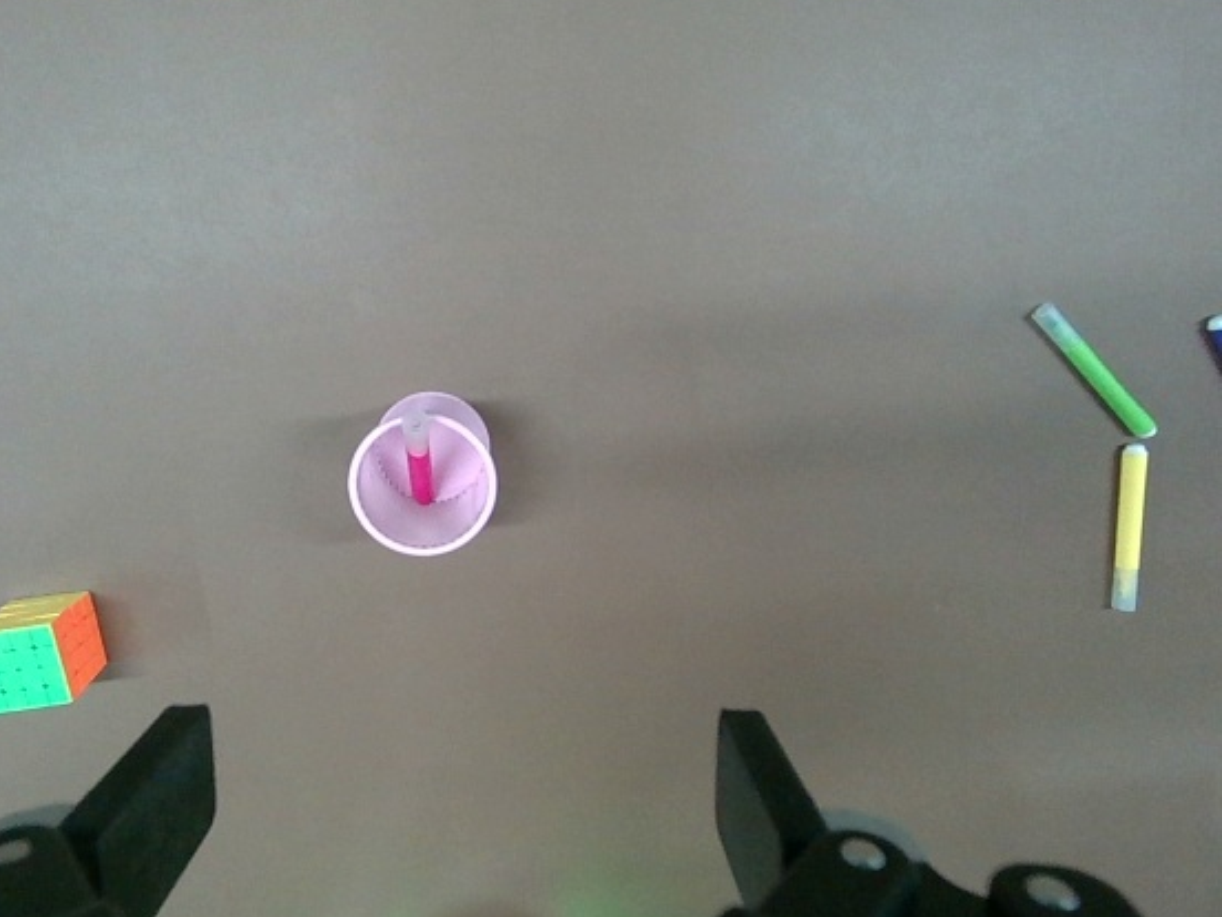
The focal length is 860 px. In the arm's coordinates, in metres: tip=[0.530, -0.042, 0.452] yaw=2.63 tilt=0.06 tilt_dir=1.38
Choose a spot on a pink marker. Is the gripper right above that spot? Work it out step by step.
Pink marker: pixel (417, 426)
Going straight down, the gripper lands at: (494, 431)
Offset right in the image ≈ -0.045 m
Offset up in the image ≈ 0.018 m
Image right, in the arm's axes = (cos(yaw), sin(yaw)) = (cos(2.63), sin(2.63)) = (-0.872, 0.490)
Image up, in the arm's axes = (-sin(yaw), cos(yaw)) = (-0.490, -0.872)
Move = offset right × image right + offset up × image up = -0.045 × (-0.872, 0.490) + 0.018 × (-0.490, -0.872) = (0.030, -0.038) m
New position = tip + move = (0.530, -0.042) + (0.030, -0.038) = (0.560, -0.080) m
Length of the move = √(0.030² + (-0.038)²) = 0.048 m
Lined up (within 0.02 m)? 0.048 ≥ 0.02, so no
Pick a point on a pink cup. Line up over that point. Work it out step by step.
Pink cup: pixel (412, 528)
Going straight down, the gripper lands at: (494, 431)
Offset right in the image ≈ -0.055 m
Offset up in the image ≈ -0.056 m
Image right, in the arm's axes = (cos(yaw), sin(yaw)) = (cos(2.63), sin(2.63)) = (-0.872, 0.490)
Image up, in the arm's axes = (-sin(yaw), cos(yaw)) = (-0.490, -0.872)
Move = offset right × image right + offset up × image up = -0.055 × (-0.872, 0.490) + (-0.056) × (-0.490, -0.872) = (0.075, 0.022) m
New position = tip + move = (0.530, -0.042) + (0.075, 0.022) = (0.605, -0.020) m
Length of the move = √(0.075² + 0.022²) = 0.078 m
Lined up already (within 0.02 m)? 0.078 ≥ 0.02, so no
